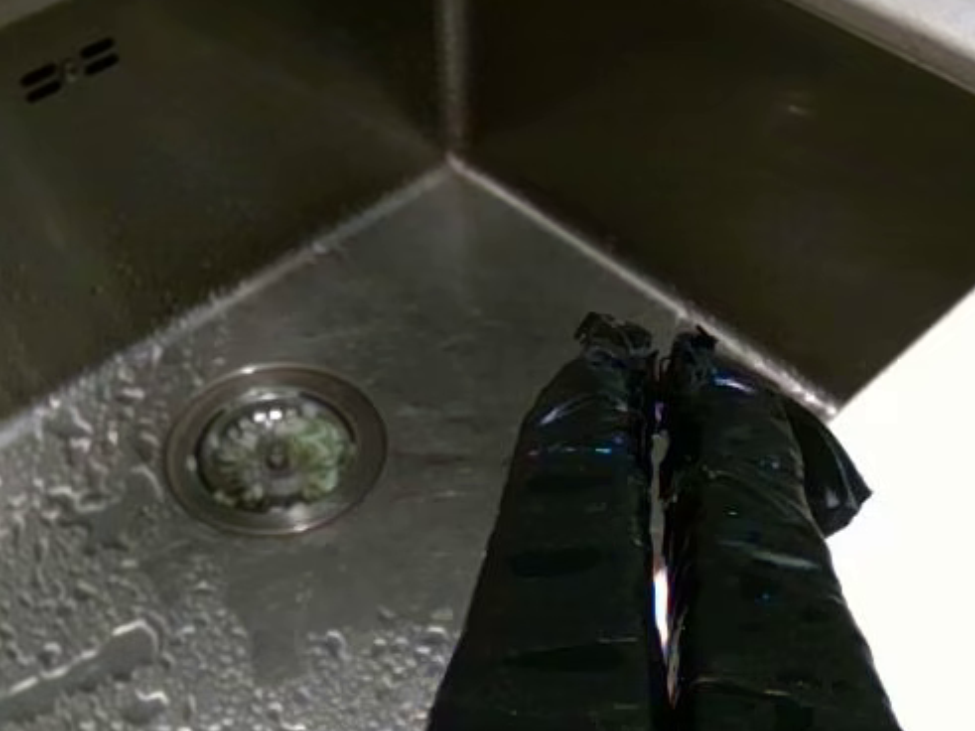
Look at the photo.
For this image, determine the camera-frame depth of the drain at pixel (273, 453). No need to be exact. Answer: That's 67 cm.
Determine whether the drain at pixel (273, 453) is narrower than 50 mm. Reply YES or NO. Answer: NO
